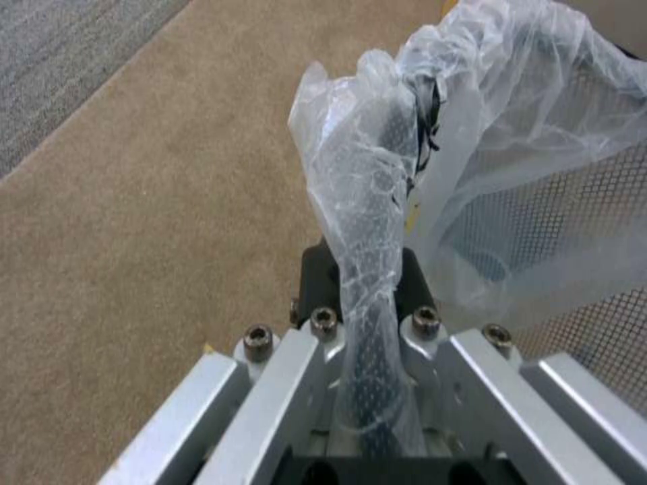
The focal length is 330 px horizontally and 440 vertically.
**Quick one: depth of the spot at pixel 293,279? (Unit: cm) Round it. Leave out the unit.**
46

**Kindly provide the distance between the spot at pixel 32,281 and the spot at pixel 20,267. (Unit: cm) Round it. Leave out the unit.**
2

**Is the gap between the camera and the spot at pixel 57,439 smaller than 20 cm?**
No

